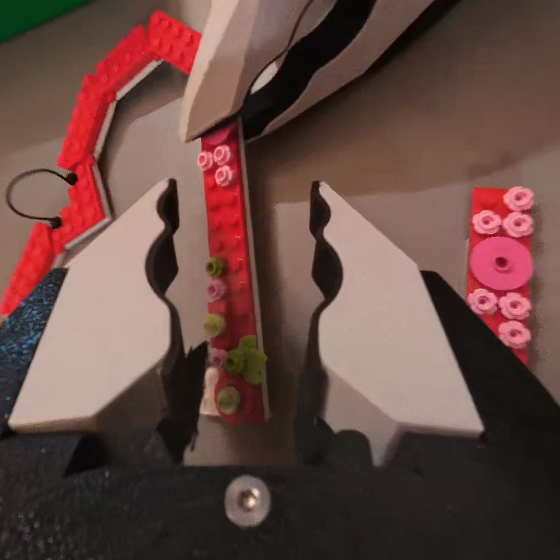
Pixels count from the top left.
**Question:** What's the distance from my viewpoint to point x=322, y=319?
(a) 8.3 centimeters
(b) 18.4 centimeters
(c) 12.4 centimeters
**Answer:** a

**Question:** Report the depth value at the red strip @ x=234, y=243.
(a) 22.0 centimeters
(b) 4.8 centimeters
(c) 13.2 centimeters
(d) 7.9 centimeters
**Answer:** c

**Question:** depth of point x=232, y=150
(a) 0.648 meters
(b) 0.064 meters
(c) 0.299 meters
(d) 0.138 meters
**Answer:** d

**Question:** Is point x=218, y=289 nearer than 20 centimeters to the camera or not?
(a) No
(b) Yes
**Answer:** b

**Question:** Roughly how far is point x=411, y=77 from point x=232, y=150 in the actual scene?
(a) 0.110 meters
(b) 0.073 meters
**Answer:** b

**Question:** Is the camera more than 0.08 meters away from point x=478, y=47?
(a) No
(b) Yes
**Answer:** b

